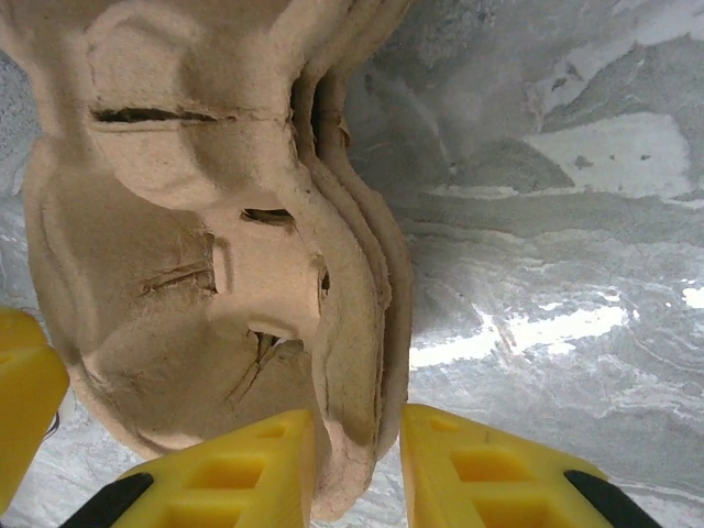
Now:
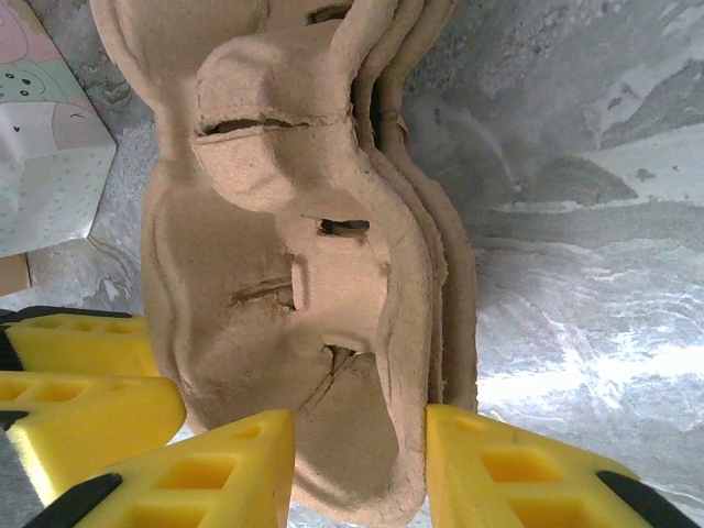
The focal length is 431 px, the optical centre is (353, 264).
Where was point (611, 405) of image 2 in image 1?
[533, 395]
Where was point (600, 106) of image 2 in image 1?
[543, 85]
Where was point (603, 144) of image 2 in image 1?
[544, 127]
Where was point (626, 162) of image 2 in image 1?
[565, 148]
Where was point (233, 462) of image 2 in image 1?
on the gripper
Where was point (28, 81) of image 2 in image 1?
out of view
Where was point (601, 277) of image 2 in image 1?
[532, 268]
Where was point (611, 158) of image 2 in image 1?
[550, 143]
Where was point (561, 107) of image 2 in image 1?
[504, 83]
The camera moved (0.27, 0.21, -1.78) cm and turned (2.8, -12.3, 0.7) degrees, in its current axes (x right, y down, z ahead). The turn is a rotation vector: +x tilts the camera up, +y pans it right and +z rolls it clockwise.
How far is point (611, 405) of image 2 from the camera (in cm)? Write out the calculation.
Match in image 1: (533, 395)
Lens distortion: small
Corrected for the turn = (533, 395) rotated by (-2.8, 12.3, -0.7) degrees = (661, 434)
Shift in x = 661 − 611 = 50 px
Pixels from centre = 661 − 353 = 308 px
Depth = (focal length × move right − pixels from centre × move ahead) ÷ shift = (431 × 0.27 − 308 × (-1.78)) ÷ 50 = (116.37 − (-548.24)) ÷ 50 = 664.61 ÷ 50 = 13.3 cm
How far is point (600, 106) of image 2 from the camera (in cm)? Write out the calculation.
Match in image 1: (543, 85)
Lens distortion: small
Corrected for the turn = (543, 85) rotated by (-2.8, 12.3, -0.7) degrees = (659, 85)
Shift in x = 659 − 600 = 59 px
Pixels from centre = 659 − 353 = 306 px
Depth = (focal length × move right − pixels from centre × move ahead) ÷ shift = (431 × 0.27 − 306 × (-1.78)) ÷ 59 = (116.37 − (-544.68)) ÷ 59 = 661.05 ÷ 59 = 11.2 cm
